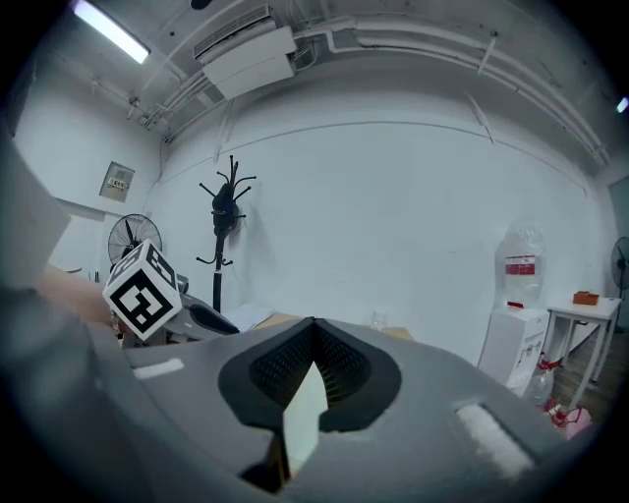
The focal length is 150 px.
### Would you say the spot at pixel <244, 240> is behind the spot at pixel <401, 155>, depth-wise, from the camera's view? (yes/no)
Yes

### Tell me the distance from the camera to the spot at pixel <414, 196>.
73.1 cm or so.

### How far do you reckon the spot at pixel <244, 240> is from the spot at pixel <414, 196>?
About 113.4 cm apart.

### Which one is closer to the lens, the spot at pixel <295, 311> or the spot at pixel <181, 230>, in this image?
Closer: the spot at pixel <295, 311>

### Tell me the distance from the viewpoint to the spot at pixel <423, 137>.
It's about 73.7 cm away.

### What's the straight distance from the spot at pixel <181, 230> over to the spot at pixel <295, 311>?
About 150.6 cm apart.

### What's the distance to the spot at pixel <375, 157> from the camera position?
81.6 cm.

